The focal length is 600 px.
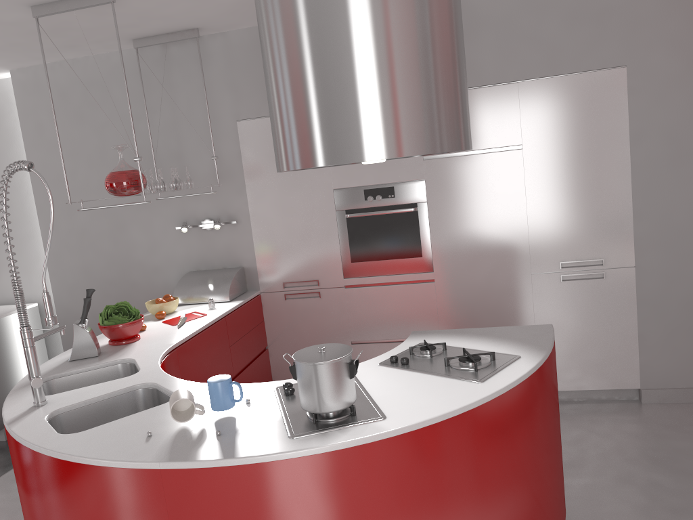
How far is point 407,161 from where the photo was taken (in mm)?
3784

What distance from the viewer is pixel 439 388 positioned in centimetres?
200

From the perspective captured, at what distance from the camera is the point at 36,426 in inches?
82.1

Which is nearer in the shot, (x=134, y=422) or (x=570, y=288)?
(x=134, y=422)

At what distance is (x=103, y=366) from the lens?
2.79m

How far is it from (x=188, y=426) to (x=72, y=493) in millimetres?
390

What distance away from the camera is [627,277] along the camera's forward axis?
11.9 feet

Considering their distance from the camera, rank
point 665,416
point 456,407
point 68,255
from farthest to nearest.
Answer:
point 68,255 > point 665,416 > point 456,407

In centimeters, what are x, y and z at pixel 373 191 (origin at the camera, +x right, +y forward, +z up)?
(17, 386, 44)

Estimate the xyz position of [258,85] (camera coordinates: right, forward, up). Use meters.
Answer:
(-0.57, 3.90, 1.13)

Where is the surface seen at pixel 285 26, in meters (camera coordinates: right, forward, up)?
(-0.17, 1.70, 0.66)

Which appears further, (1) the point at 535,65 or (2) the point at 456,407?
(1) the point at 535,65

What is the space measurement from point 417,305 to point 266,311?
1042mm

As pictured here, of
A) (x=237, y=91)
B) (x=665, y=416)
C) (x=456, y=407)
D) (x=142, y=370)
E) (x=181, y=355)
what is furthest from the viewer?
(x=237, y=91)

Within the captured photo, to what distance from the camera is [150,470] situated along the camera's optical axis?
5.62ft

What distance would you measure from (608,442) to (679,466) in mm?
379

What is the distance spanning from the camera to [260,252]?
410 centimetres

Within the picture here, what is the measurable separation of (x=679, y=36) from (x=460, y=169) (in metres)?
1.39

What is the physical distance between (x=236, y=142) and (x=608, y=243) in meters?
2.44

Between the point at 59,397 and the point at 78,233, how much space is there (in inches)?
90.1

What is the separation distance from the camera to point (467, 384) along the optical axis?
202 centimetres

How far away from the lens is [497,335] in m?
2.51

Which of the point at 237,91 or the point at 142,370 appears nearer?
the point at 142,370
